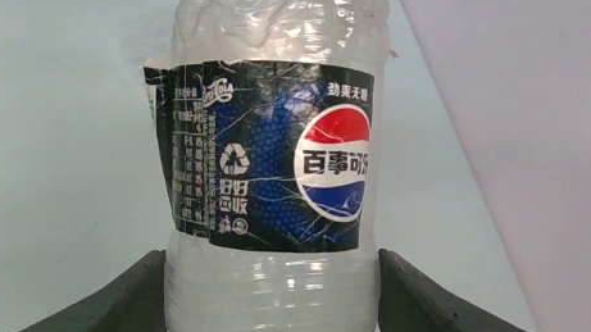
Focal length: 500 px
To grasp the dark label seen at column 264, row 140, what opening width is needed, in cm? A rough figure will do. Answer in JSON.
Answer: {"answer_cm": 5}
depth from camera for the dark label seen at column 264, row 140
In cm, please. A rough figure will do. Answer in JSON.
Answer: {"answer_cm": 11}
